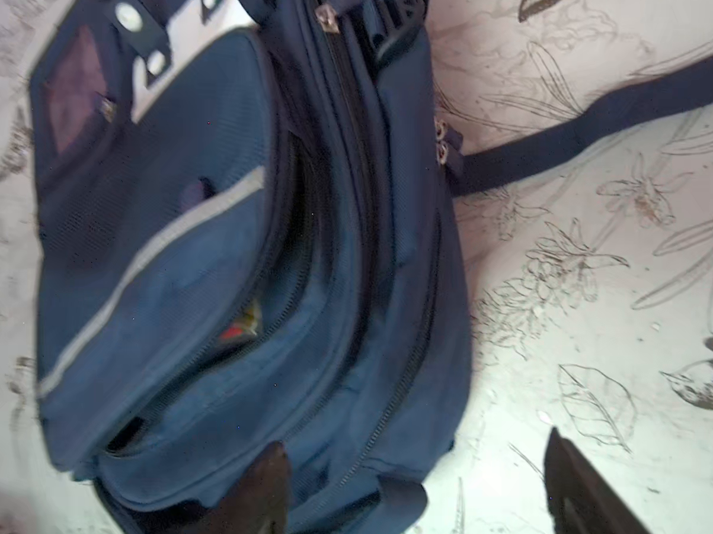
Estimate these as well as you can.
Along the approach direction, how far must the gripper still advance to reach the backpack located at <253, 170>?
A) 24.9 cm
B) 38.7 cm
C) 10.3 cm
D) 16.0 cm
C

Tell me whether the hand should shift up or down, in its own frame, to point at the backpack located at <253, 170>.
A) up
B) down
A

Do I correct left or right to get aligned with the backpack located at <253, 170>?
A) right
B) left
B

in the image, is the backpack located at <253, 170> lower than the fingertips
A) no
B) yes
A

